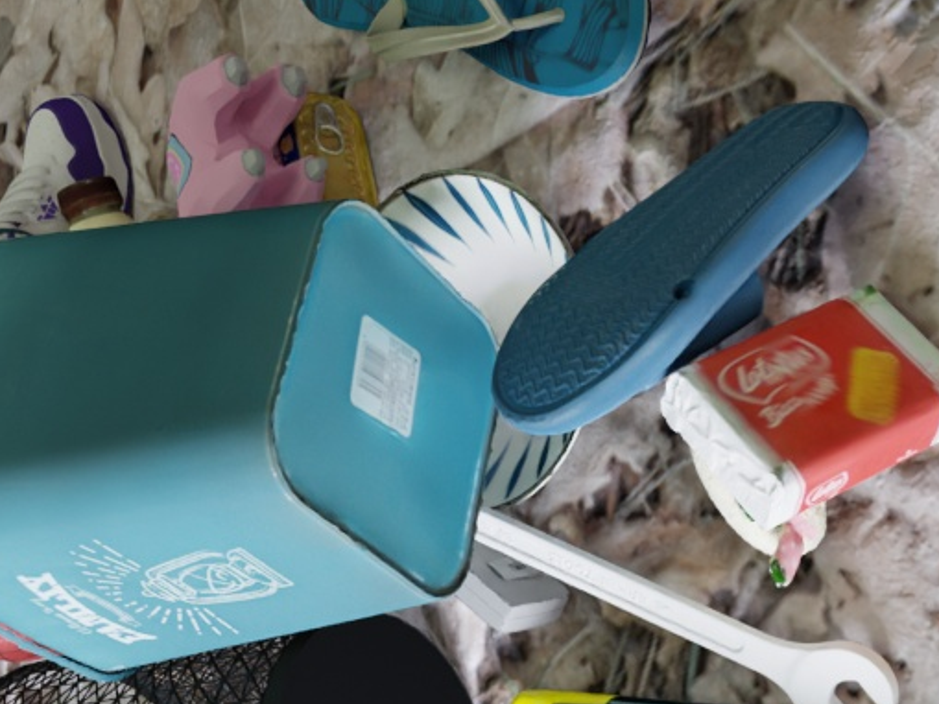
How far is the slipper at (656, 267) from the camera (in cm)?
76.0
